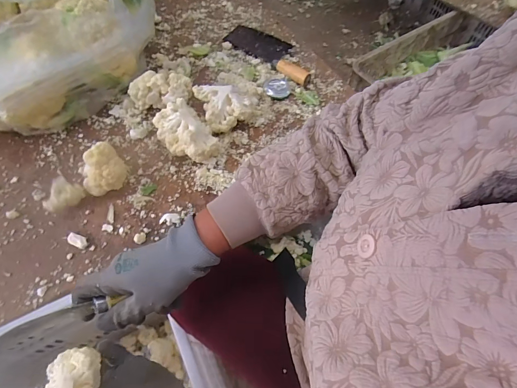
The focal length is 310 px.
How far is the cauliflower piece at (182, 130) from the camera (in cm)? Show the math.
Edge pixels: (162, 109), (207, 160)
Real span ≈ 13.6 cm
Span in the image = √((207 − 162)² + (160 − 109)²) = 68 px
Depth = focal length × real span ÷ span in the image = 310 × 13.6 ÷ 68 = 62.0 cm
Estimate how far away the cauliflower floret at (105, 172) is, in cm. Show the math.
Edge pixels: (101, 141), (101, 196)
Real span ≈ 9.8 cm
Span in the image = 196 − 141 = 55 px
Depth = focal length × real span ÷ span in the image = 310 × 9.8 ÷ 55 = 55.2 cm
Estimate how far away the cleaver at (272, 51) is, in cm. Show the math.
Edge pixels: (230, 31), (311, 77)
Real span ≈ 23.2 cm
Span in the image = √((311 − 230)² + (77 − 31)²) = 93 px
Depth = focal length × real span ÷ span in the image = 310 × 23.2 ÷ 93 = 77.3 cm
